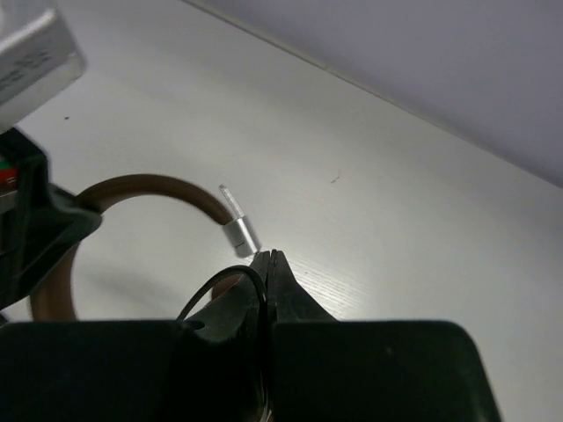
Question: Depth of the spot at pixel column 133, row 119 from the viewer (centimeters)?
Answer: around 47.3 cm

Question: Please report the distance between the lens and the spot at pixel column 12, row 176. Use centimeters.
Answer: around 12.6 cm

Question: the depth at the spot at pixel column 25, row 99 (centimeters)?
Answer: around 11.8 cm

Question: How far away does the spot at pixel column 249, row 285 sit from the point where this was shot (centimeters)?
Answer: around 10.2 cm

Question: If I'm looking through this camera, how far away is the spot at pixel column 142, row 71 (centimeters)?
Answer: around 50.2 cm

